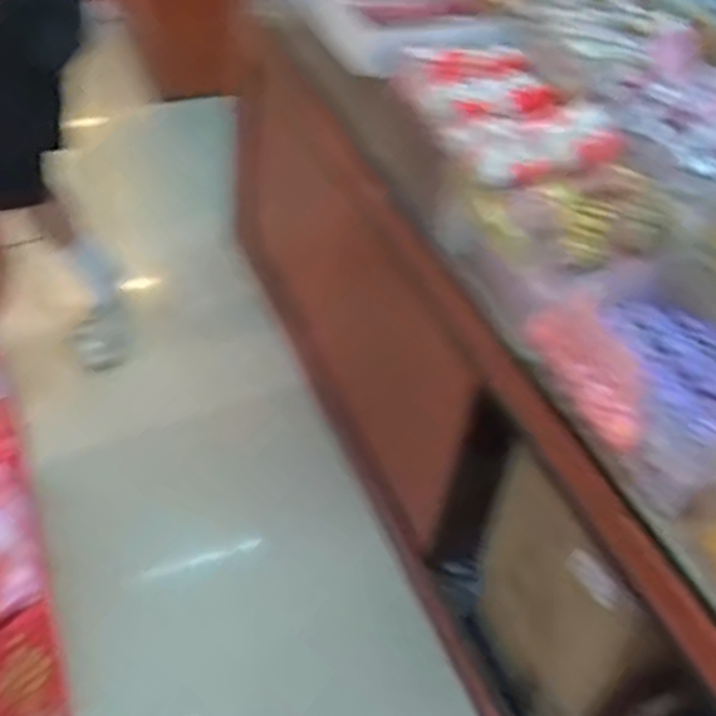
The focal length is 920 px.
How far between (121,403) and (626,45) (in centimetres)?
121.6

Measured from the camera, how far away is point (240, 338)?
7.284 ft

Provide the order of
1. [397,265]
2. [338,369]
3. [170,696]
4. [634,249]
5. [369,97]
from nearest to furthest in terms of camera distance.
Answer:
[634,249] < [397,265] < [369,97] < [338,369] < [170,696]

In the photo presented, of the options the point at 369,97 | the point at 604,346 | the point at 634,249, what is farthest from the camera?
the point at 369,97

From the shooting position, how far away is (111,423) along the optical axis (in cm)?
195.1

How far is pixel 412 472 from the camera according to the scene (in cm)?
164.3

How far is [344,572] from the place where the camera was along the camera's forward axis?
210.9 centimetres

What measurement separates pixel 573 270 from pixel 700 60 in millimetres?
404

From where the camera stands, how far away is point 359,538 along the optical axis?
2099 millimetres

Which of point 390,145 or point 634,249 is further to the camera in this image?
point 390,145

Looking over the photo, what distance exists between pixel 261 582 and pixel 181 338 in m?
0.578

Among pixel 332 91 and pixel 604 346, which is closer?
pixel 604 346

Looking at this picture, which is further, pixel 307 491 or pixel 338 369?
pixel 307 491

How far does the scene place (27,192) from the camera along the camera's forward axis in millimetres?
1651

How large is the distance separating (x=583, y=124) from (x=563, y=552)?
1.953ft

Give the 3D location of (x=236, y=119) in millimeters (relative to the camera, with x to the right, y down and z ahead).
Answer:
(-325, -637, 2404)

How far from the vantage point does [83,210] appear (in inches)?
76.80

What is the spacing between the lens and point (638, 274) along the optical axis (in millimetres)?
1240

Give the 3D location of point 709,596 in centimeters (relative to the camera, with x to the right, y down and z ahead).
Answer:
(36.8, 24.7, 101.3)

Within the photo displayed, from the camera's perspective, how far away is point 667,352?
1.168 metres

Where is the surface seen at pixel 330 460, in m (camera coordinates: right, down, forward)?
(-0.061, 0.224, 2.080)

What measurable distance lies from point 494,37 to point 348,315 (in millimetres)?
553

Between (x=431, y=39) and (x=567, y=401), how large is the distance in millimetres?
681
